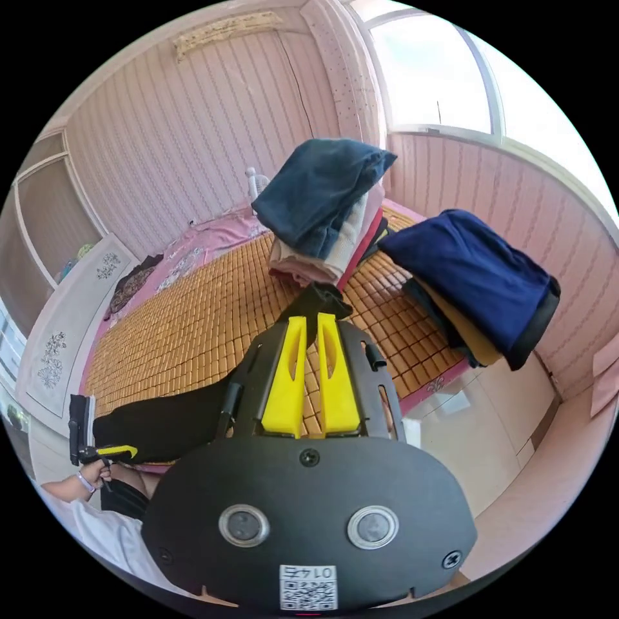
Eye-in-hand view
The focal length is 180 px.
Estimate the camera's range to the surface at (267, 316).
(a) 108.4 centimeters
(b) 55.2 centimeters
b
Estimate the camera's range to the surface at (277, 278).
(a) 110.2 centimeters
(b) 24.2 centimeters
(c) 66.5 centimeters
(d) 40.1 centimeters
c
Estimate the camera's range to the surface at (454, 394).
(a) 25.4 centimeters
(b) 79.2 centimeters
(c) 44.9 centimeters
b
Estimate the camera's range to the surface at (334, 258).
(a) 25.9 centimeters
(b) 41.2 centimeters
b
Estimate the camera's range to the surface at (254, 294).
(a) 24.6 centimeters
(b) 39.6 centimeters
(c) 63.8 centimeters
c
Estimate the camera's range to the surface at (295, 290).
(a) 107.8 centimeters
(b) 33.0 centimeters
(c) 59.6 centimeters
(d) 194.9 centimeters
c
